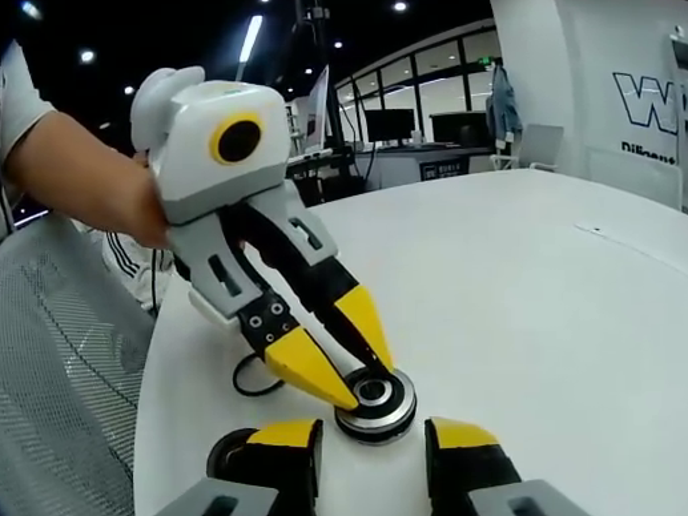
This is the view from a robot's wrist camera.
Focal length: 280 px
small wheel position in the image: column 375, row 404
